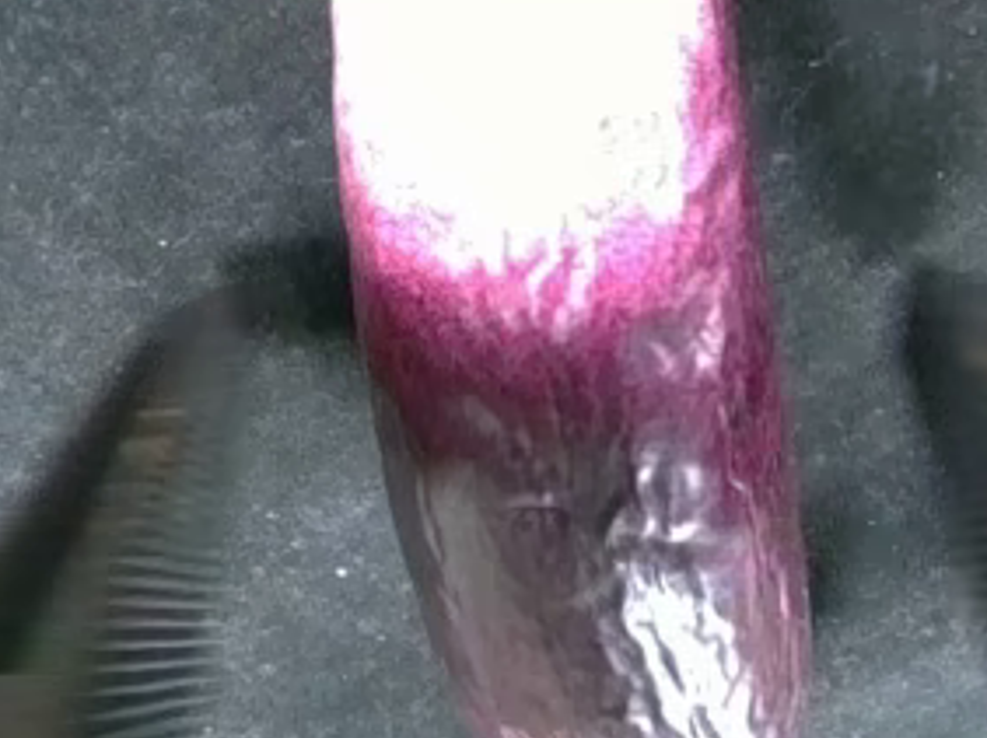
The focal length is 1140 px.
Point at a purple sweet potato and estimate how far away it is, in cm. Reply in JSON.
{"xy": [544, 148], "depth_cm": 8.1}
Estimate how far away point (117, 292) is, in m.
0.13
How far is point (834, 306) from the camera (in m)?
0.13
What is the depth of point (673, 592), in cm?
10.1
